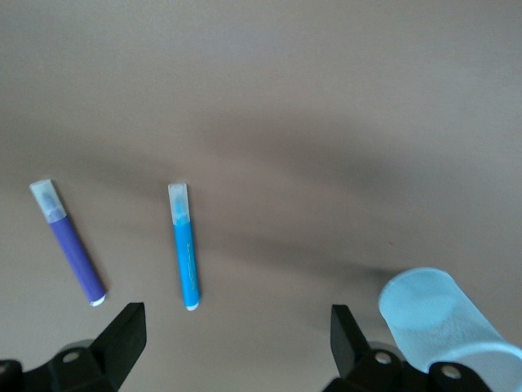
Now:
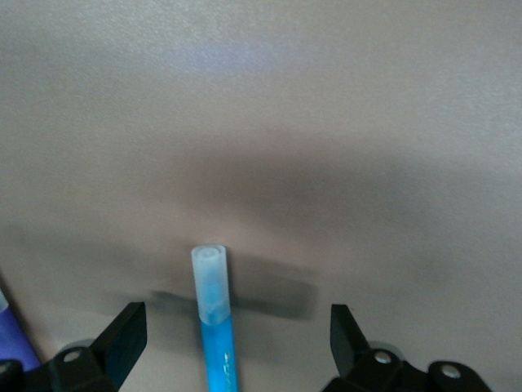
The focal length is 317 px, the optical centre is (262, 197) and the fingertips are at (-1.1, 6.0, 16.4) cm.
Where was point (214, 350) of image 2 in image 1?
[180, 240]
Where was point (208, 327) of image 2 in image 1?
[177, 227]
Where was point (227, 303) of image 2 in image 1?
[188, 214]
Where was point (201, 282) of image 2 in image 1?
[173, 201]
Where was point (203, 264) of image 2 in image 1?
[174, 192]
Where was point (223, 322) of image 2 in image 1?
[185, 224]
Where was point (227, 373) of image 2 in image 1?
[188, 254]
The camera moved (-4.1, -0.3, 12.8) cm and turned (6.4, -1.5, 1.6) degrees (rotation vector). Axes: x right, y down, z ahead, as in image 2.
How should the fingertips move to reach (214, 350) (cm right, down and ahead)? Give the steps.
Match in image 1: (180, 240)
Lens distortion: small
Corrected for the turn = (180, 240) rotated by (-6.4, 1.5, -1.6) degrees = (189, 279)
Parallax in y = 279 - 350 = -71 px
Pixels from centre = 279 - 197 = 82 px
Depth = (focal length * move down - pixels from centre * move ahead) / parallax = (317 * (-0.3) - 82 * 12.8) / (-71) = (-95.1 - 1049.6) / (-71) = -1144.7 / (-71) = 16.1 cm
Right of the camera = (x - centre x) * depth / focal length = (214 - 262) * 16.1 / 317 = -2.4 cm
Down from the camera = (y - centre y) * depth / focal length = (350 - 197) * 16.1 / 317 = 7.8 cm
Offset = (right, down, depth) - fingertips = (-2.4, 7.8, 16.1) - (-1.1, 6.0, 16.4) = (-1.3, 1.8, -0.3) cm
Is that point where the fingertips would close? no
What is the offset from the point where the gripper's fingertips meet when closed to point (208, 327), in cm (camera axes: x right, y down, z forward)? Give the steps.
Match in image 1: (177, 227)
Lens distortion: small
Corrected for the turn = (177, 227) rotated by (-6.4, 1.5, -1.6) degrees = (186, 265)
Parallax in y = 265 - 327 = -62 px
Pixels from centre = 265 - 197 = 68 px
Depth = (focal length * move down - pixels from centre * move ahead) / parallax = (317 * (-0.3) - 68 * 12.8) / (-62) = (-95.1 - 870.4) / (-62) = -965.5 / (-62) = 15.6 cm
Right of the camera = (x - centre x) * depth / focal length = (208 - 262) * 15.6 / 317 = -2.7 cm
Down from the camera = (y - centre y) * depth / focal length = (327 - 197) * 15.6 / 317 = 6.4 cm
Offset = (right, down, depth) - fingertips = (-2.7, 6.4, 15.6) - (-1.1, 6.0, 16.4) = (-1.6, 0.4, -0.8) cm
Is that point where the fingertips would close? yes
